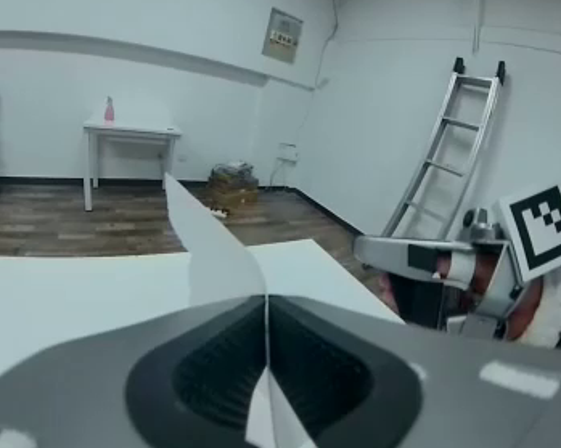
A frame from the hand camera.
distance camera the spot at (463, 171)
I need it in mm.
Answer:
Roughly 1503 mm.
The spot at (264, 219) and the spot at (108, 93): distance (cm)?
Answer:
Roughly 182.2 cm.
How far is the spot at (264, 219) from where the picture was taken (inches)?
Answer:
Roughly 89.5 in.
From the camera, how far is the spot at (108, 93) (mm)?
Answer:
Roughly 1606 mm.
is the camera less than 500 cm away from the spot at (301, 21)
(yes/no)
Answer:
Yes.
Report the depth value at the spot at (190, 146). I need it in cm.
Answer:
Roughly 225.9 cm.
